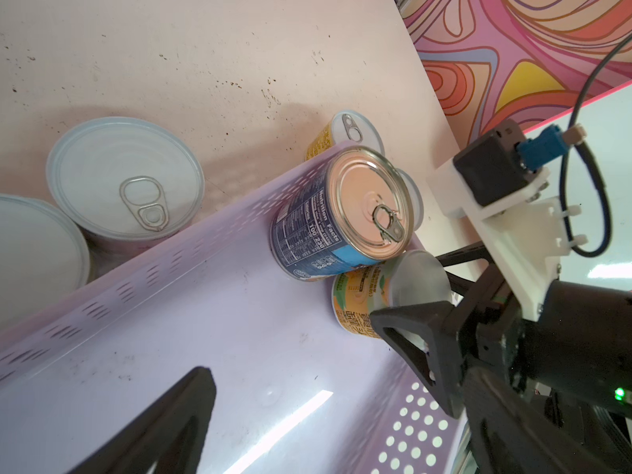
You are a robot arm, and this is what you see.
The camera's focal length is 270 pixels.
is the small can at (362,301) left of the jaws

nope

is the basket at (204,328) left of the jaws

yep

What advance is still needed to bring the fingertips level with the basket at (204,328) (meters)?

roughly 0.093m

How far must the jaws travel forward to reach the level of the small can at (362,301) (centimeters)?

roughly 11.8cm

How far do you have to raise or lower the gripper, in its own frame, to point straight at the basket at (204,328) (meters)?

down: 0.070m

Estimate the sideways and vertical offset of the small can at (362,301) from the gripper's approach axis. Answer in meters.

right: 0.021m, down: 0.066m

